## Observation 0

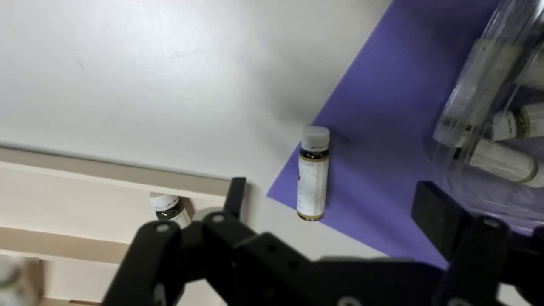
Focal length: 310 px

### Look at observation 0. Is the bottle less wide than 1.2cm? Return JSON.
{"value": false}

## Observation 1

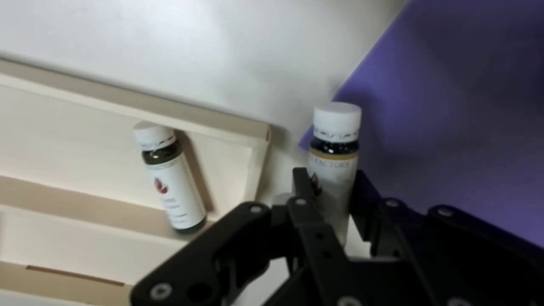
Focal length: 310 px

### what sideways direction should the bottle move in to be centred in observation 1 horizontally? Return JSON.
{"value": "right"}

